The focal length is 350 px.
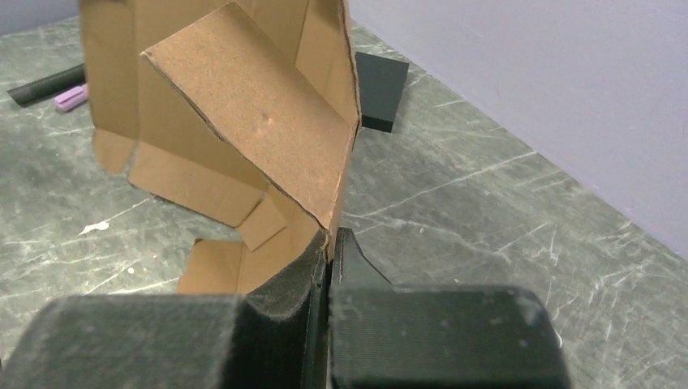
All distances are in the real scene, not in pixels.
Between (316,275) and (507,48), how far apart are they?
0.554 metres

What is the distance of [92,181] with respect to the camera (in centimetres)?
47.6

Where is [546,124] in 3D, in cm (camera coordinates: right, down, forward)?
(30.1, -10.5, 53.8)

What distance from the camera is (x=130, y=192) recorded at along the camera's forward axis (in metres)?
0.468

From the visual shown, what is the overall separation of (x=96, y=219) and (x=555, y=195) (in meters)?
0.630

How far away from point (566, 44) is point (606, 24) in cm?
4.9

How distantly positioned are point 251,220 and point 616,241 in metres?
0.490

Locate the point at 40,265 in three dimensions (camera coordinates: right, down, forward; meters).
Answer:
(-0.362, 0.085, 0.406)

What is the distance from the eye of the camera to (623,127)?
17.97 inches

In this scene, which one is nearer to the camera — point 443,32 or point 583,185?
point 583,185

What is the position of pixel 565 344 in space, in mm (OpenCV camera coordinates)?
(244, 172, 395)

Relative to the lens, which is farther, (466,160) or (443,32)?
(443,32)

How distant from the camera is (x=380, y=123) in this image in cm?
55.3

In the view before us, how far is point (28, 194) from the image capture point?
45.8 cm

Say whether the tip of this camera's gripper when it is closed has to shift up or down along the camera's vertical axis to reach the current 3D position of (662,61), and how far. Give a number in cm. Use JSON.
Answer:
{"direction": "up", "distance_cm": 16.7}

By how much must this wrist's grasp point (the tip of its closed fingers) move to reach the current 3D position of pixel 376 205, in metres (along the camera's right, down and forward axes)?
(0.041, -0.001, 0.336)

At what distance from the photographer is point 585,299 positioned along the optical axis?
16.82 inches

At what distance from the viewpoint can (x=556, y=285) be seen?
17.12 inches

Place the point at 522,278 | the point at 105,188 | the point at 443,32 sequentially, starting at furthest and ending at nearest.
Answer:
the point at 443,32, the point at 105,188, the point at 522,278

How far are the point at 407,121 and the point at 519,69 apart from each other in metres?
0.184

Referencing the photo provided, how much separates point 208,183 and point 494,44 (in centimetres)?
46.8

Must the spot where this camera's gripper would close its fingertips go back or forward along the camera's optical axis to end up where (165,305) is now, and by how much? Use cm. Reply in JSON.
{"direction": "back", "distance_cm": 11.6}

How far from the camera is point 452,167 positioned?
0.533 meters

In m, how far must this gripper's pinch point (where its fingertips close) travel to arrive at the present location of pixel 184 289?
0.314

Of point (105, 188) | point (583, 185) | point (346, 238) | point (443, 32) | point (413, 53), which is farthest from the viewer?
point (413, 53)

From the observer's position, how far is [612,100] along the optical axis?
0.450 meters

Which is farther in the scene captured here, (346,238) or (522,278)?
(522,278)
